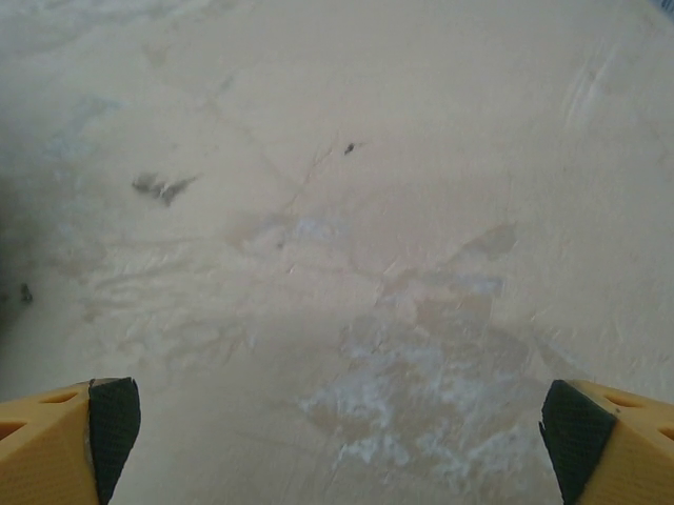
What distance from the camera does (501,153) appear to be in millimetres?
210

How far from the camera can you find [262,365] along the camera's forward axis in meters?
0.15

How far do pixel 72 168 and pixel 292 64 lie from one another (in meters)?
0.15

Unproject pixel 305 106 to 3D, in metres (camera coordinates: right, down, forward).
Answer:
(-0.020, -0.085, 0.242)

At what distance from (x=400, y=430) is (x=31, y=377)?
137mm

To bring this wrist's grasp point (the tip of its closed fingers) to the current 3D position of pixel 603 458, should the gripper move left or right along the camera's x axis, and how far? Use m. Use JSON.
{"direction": "right", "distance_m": 0.047}

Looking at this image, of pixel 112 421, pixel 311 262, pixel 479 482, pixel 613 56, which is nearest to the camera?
pixel 112 421

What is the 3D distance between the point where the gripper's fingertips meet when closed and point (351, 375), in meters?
0.05

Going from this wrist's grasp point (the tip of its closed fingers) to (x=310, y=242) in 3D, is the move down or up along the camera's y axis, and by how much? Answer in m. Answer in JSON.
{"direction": "up", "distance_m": 0.040}

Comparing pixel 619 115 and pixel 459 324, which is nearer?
pixel 459 324

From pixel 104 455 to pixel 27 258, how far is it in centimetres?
14.4

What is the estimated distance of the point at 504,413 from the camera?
0.14 metres

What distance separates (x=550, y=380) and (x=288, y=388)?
0.300 feet

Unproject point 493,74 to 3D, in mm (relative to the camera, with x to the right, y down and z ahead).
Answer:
(95, -110, 252)

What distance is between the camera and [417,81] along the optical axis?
9.89 inches

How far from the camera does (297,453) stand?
13.2cm

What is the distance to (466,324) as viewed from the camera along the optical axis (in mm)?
156

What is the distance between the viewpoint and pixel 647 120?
219 mm

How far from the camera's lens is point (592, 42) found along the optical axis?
0.27 metres

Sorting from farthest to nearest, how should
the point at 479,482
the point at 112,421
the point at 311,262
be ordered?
1. the point at 311,262
2. the point at 479,482
3. the point at 112,421

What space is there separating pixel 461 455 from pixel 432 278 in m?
0.07

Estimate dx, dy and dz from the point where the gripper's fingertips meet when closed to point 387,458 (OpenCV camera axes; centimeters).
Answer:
(1.4, 3.0, 3.6)

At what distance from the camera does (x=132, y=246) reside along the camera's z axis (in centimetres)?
18.7

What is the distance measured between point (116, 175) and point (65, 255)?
0.171 feet

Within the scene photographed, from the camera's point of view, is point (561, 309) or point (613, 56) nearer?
point (561, 309)

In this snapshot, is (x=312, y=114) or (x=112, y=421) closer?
(x=112, y=421)

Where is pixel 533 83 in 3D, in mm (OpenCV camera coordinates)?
(116, -101, 244)
